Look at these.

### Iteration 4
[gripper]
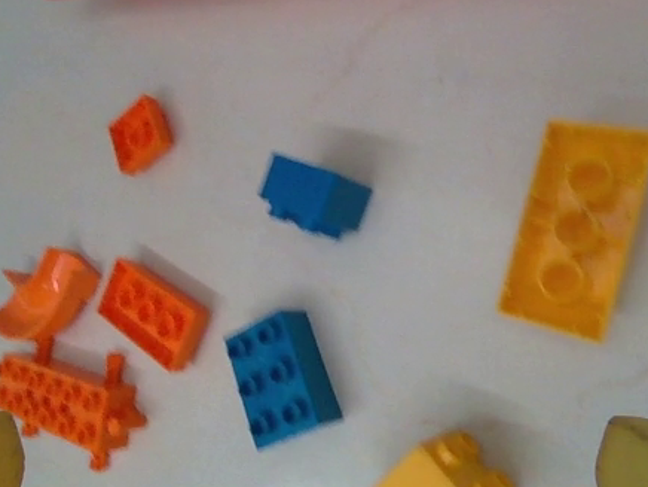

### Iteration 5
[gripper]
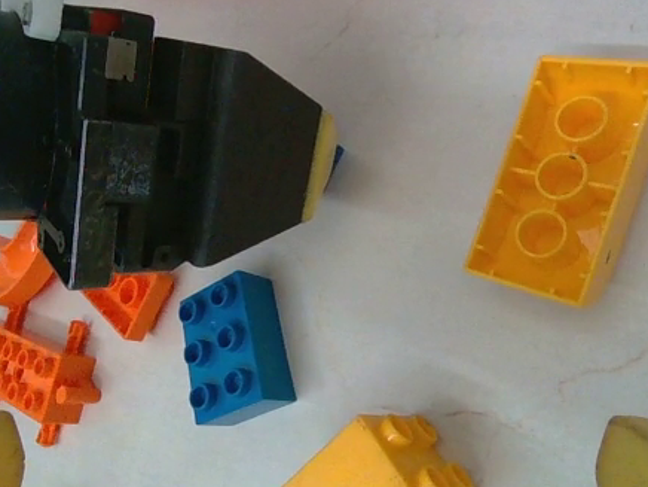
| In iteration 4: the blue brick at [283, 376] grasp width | 4 cm |
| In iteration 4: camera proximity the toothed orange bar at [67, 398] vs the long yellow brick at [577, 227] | The long yellow brick |
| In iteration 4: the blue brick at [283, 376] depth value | 22 cm |
